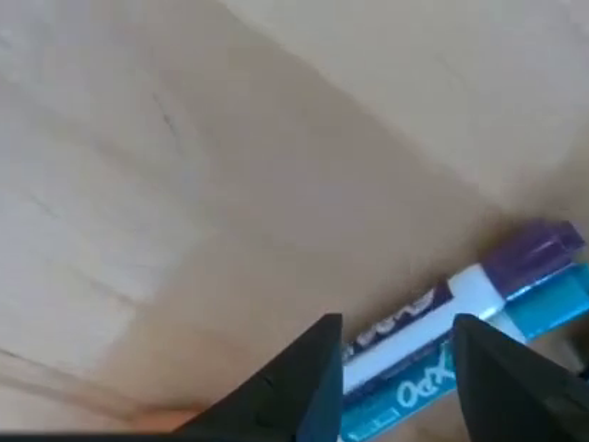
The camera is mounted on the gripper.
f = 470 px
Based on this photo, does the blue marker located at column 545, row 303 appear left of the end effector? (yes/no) No
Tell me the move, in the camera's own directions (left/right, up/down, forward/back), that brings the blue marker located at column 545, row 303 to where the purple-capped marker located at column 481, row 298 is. Left: 2.0 centimetres, up: 0.2 centimetres, forward: 0.2 centimetres
